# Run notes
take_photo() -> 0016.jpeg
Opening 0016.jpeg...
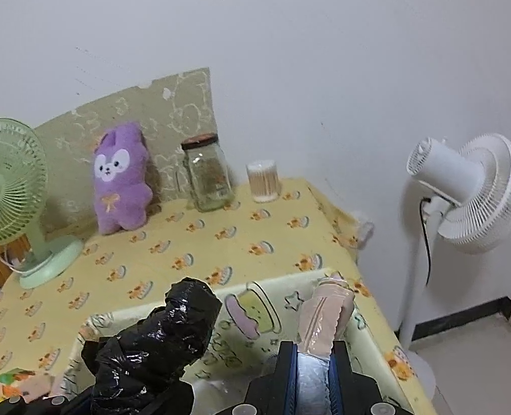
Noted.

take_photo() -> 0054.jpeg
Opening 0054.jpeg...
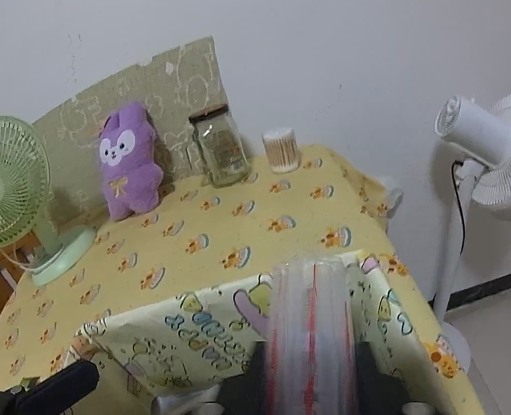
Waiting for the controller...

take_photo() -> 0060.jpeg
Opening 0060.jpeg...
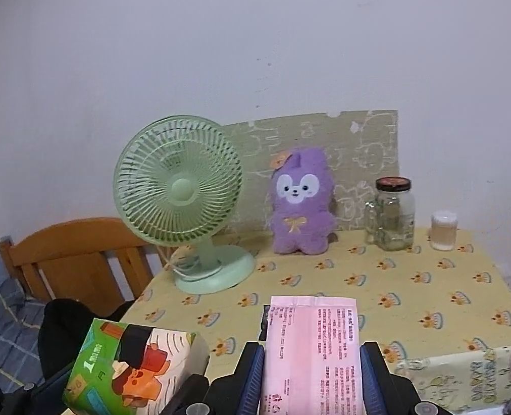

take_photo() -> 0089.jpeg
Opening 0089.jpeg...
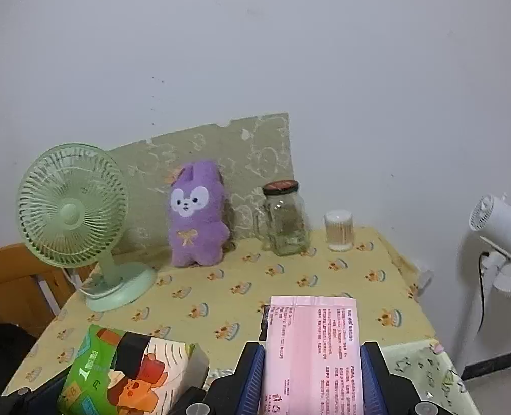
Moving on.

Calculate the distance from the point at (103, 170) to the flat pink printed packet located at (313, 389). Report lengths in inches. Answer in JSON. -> {"result_in": 19.5}
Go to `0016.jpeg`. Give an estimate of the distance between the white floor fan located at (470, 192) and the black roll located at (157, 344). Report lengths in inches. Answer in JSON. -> {"result_in": 25.6}
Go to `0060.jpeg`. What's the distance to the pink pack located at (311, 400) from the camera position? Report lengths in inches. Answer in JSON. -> {"result_in": 3.7}
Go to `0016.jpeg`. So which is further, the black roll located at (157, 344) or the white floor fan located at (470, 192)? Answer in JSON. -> {"result": "white floor fan"}
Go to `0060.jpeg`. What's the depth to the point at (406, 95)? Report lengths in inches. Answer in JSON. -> {"result_in": 23.4}
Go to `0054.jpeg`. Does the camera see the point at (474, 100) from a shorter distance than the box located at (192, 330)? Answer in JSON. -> {"result": false}
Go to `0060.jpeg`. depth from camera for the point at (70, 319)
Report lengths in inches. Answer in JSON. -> {"result_in": 30.7}
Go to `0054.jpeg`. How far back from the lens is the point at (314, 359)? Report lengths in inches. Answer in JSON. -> {"result_in": 3.4}
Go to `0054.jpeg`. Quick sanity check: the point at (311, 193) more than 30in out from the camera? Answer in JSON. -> {"result": false}
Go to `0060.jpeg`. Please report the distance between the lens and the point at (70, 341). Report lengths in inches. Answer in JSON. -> {"result_in": 28.8}
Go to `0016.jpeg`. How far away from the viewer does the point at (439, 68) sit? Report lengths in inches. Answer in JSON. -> {"result_in": 24.6}
